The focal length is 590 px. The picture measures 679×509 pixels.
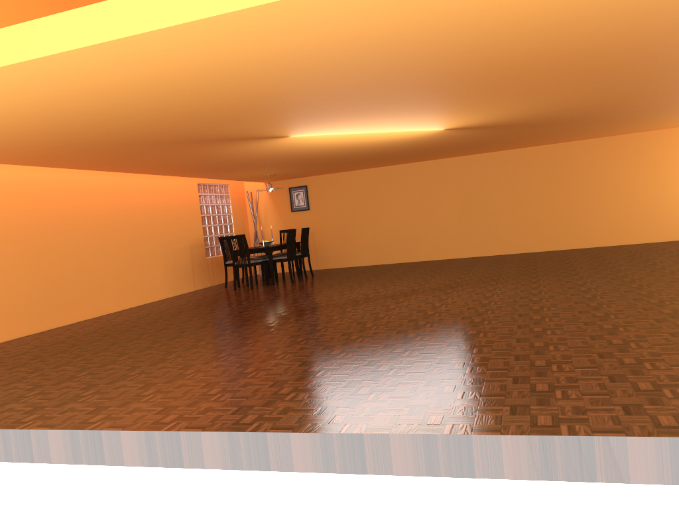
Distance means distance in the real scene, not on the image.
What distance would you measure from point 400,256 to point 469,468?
8220mm

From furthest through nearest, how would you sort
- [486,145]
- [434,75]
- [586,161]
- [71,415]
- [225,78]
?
[586,161] → [486,145] → [434,75] → [225,78] → [71,415]

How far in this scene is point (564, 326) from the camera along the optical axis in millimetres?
3860

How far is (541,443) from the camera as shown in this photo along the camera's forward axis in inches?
83.2

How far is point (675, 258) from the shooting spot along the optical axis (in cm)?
681

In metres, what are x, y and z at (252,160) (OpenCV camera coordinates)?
(-1.09, -1.18, 7.37)

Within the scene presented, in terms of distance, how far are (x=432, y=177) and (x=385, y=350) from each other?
6.78 metres

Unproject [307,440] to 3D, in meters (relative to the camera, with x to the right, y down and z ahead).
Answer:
(-0.13, 0.76, 2.40)

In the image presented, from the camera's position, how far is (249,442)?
2480 mm

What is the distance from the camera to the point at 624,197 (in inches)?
362

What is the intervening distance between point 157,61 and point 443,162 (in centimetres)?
762

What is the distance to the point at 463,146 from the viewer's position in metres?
8.40

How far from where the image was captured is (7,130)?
4.10m

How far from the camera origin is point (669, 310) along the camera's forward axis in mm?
4009

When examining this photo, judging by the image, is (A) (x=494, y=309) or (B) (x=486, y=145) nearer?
(A) (x=494, y=309)

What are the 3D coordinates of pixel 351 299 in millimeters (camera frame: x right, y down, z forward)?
(131, 480, 6300)

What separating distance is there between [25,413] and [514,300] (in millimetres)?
3771

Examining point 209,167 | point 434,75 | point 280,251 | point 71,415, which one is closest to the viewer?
point 71,415

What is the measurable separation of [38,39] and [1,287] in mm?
4080

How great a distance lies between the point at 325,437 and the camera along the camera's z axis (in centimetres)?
237

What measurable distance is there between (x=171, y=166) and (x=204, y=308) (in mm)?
1769

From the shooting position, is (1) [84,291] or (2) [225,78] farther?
(1) [84,291]

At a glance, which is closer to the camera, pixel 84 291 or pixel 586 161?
pixel 84 291
